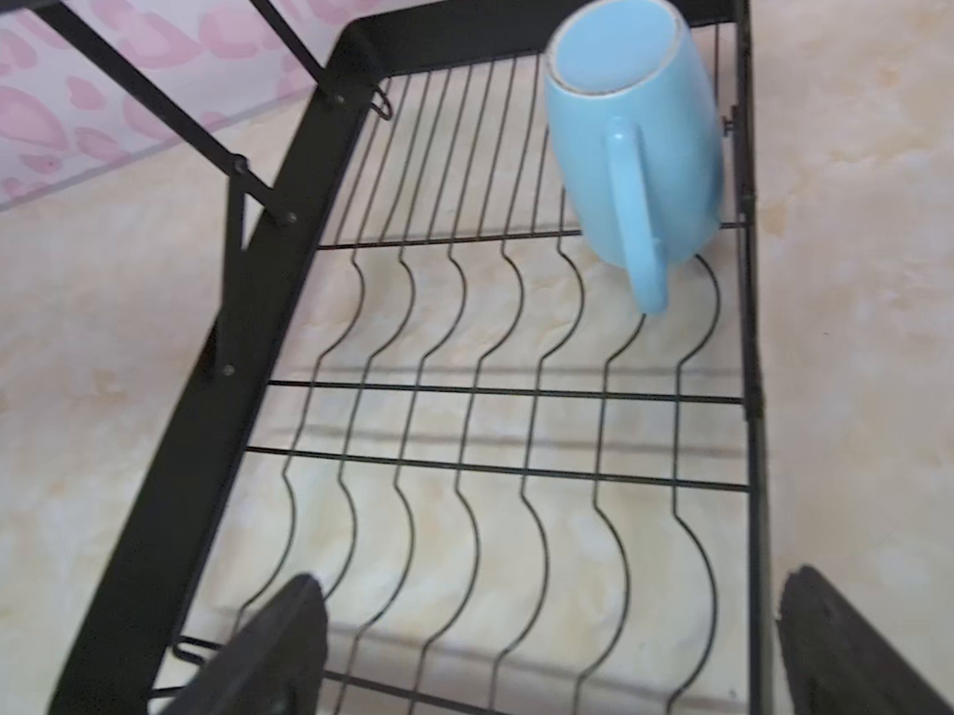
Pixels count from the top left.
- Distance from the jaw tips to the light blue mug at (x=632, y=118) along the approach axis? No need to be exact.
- 7 in
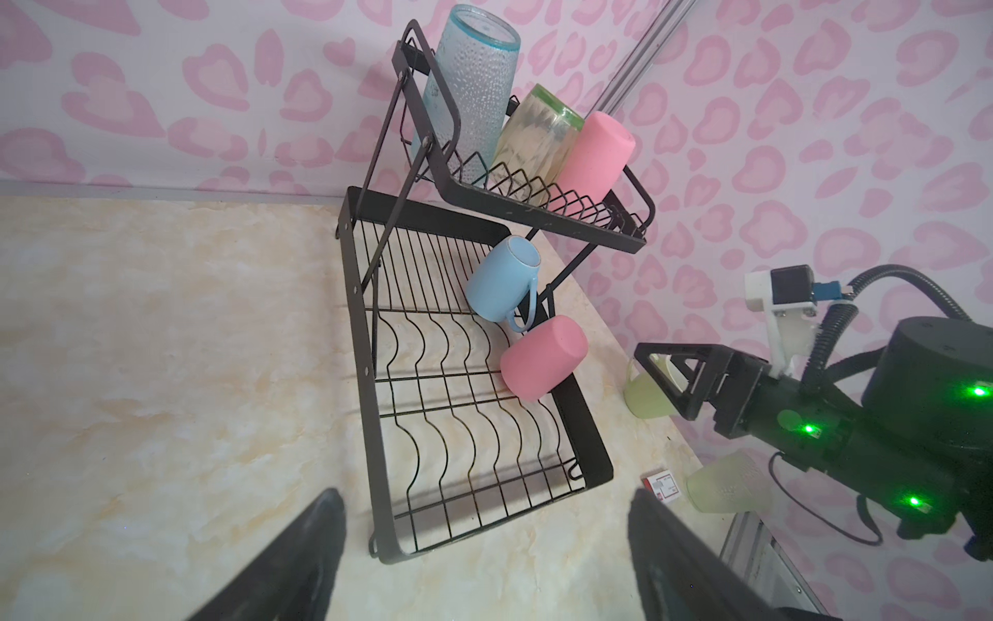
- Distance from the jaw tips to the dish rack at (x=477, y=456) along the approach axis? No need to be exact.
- 9 in
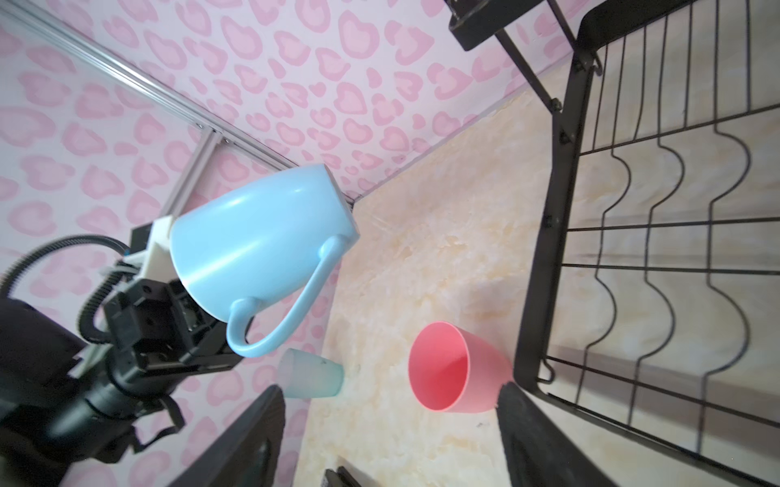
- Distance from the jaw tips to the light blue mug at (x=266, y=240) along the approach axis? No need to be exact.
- 3 in
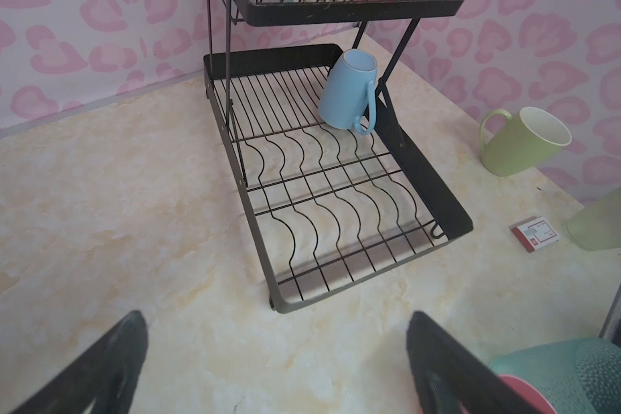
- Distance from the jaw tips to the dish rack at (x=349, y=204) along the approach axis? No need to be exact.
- 11 in
